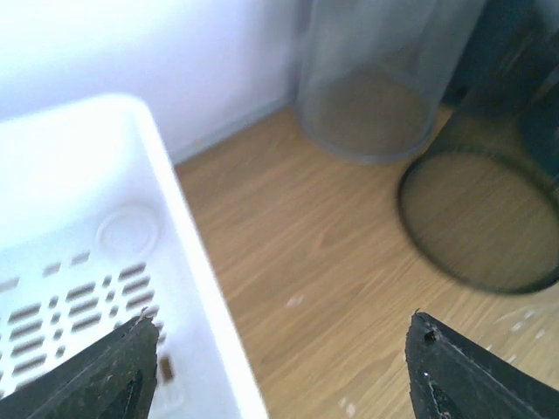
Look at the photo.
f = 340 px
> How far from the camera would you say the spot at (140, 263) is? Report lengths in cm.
39.8 centimetres
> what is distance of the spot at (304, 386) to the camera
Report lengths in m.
0.356 metres
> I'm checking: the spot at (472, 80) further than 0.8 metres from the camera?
No
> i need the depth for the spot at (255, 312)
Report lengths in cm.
39.4 centimetres
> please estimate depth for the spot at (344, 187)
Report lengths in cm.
48.8 centimetres
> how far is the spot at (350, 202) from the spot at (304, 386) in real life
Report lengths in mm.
240 millimetres
